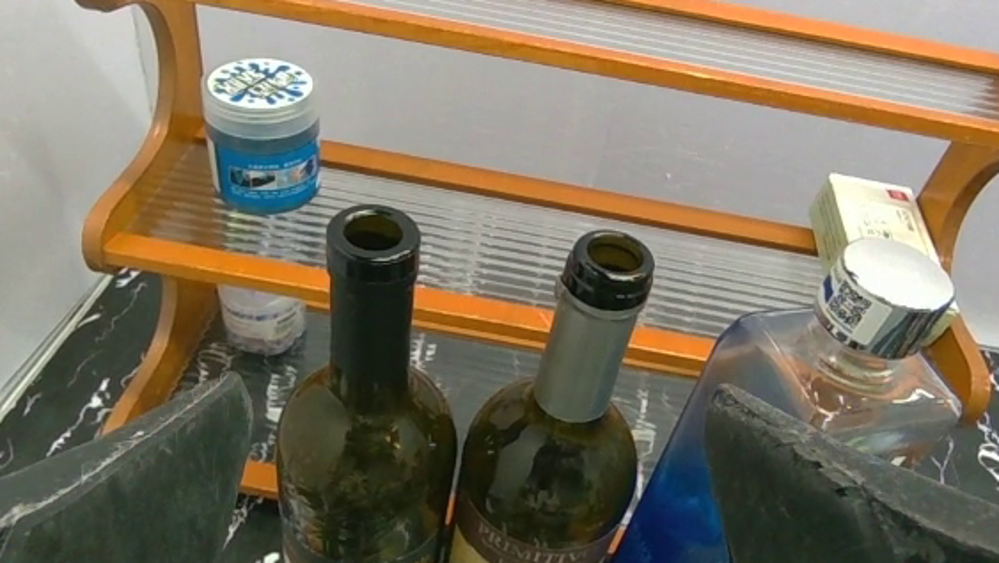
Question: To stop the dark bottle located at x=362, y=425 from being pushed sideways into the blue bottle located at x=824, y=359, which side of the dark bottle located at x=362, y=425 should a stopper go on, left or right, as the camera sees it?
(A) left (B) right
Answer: B

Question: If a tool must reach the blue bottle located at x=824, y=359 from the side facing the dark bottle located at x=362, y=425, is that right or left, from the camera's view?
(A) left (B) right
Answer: A

